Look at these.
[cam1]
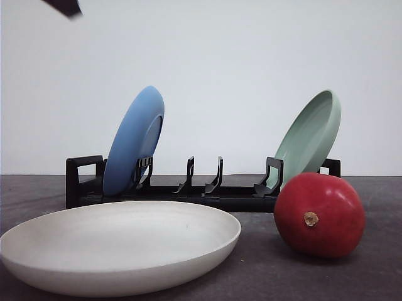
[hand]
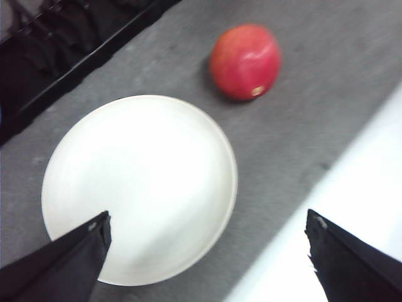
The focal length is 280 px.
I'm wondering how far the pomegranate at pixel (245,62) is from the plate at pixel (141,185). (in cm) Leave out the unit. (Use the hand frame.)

17.7

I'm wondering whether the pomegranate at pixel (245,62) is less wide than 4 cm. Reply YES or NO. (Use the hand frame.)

NO.

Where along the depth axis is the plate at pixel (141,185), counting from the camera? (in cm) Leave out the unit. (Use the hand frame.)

32.5

